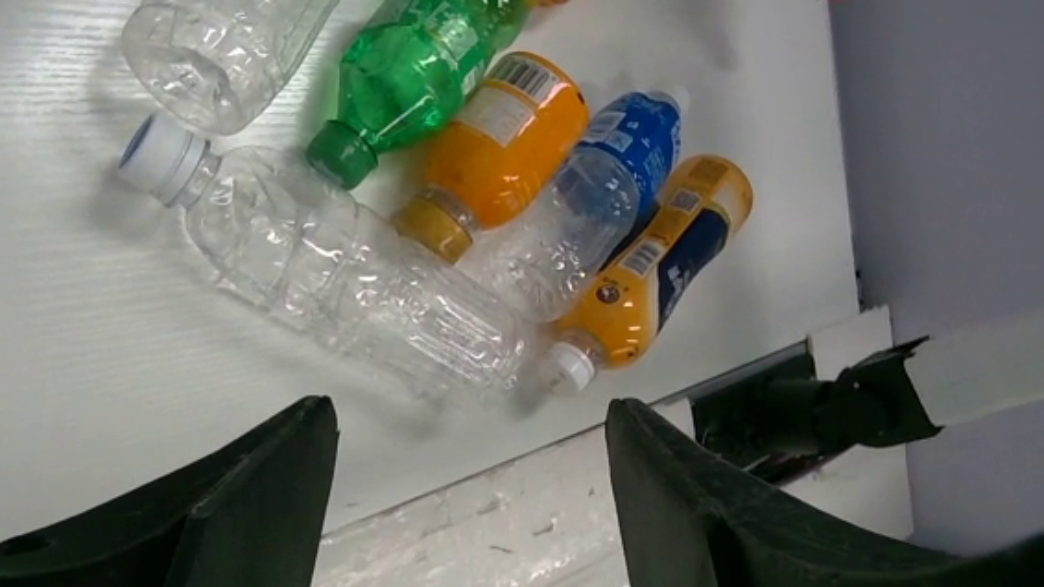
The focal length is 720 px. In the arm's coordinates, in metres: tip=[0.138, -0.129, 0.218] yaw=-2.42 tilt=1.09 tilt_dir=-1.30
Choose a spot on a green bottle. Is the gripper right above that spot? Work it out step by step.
Green bottle: at (415, 61)
Going straight down, the gripper lands at: (168, 385)
Gap right in the image ≈ 0.096 m
Gap up in the image ≈ 0.154 m
Image right, in the arm's axes = (cos(yaw), sin(yaw)) = (cos(-2.42), sin(-2.42)) = (-0.751, -0.661)
Image up, in the arm's axes = (-sin(yaw), cos(yaw)) = (0.661, -0.751)
Move = gap right · image right + gap up · image up = 0.096 · (-0.751, -0.661) + 0.154 · (0.661, -0.751) = (0.030, -0.179) m
Goal = tip + move = (0.138, -0.129) + (0.030, -0.179) = (0.168, -0.308) m
Distance to move = √(0.030² + (-0.179)²) = 0.181 m
Lined up (within 0.02 m)? 0.181 ≥ 0.02, so no
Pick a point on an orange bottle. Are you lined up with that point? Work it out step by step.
Orange bottle: at (489, 163)
Going straight down, the gripper lands at: (168, 385)
Gap right in the image ≈ 0.140 m
Gap up in the image ≈ 0.111 m
Image right, in the arm's axes = (cos(yaw), sin(yaw)) = (cos(-2.42), sin(-2.42)) = (-0.751, -0.661)
Image up, in the arm's axes = (-sin(yaw), cos(yaw)) = (0.661, -0.751)
Move = gap right · image right + gap up · image up = 0.140 · (-0.751, -0.661) + 0.111 · (0.661, -0.751) = (-0.032, -0.176) m
Goal = tip + move = (0.138, -0.129) + (-0.032, -0.176) = (0.106, -0.305) m
Distance to move = √((-0.032)² + (-0.176)²) = 0.179 m
Lined up (within 0.02 m)? 0.179 ≥ 0.02, so no
